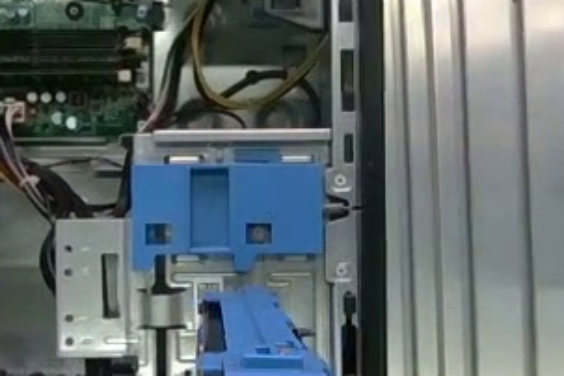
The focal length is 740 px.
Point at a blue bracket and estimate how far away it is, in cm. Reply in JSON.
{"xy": [252, 207], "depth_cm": 31.3}
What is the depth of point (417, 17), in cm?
49.3
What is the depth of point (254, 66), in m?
0.477
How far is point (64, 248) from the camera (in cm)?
32.2
